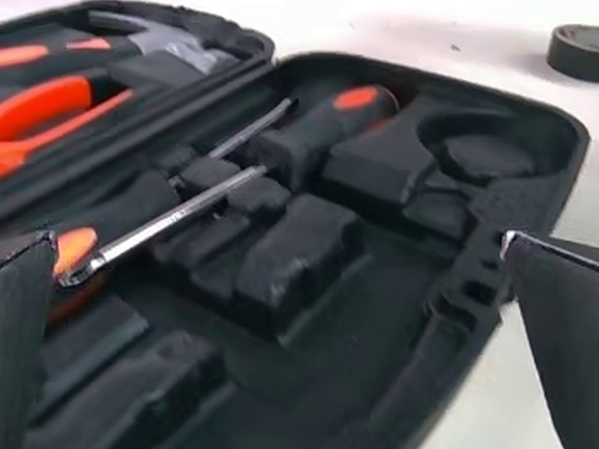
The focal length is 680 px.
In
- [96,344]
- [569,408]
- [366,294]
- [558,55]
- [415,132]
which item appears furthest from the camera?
[558,55]

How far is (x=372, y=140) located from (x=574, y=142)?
75 mm

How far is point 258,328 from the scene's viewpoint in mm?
191

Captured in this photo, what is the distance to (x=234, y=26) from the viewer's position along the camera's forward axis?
0.348 metres

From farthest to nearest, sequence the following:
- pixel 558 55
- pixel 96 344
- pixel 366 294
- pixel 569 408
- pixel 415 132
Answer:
1. pixel 558 55
2. pixel 415 132
3. pixel 366 294
4. pixel 96 344
5. pixel 569 408

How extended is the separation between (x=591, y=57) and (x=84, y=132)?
284 millimetres

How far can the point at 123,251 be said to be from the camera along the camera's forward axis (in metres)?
0.196

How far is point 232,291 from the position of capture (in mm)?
194

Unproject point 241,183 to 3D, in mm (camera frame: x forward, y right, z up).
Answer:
(229, -20, 14)

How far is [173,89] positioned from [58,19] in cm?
12.6

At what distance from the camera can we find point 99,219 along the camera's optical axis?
20.5 cm

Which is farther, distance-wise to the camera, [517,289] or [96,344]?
[96,344]

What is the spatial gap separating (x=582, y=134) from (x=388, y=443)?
0.169m

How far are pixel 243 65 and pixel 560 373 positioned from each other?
9.43 inches

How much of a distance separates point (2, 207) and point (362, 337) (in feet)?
0.375

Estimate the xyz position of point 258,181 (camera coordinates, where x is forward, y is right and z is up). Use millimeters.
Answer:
(231, -15, 15)

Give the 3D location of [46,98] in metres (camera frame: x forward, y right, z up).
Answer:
(0.265, -0.103, 0.052)

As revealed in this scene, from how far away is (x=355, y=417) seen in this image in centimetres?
16.7

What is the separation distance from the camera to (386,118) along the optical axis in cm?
28.6

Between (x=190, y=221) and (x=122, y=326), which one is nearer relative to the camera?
(x=122, y=326)

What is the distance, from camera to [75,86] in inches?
10.93

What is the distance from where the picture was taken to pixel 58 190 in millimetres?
211

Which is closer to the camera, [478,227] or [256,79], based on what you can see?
[478,227]
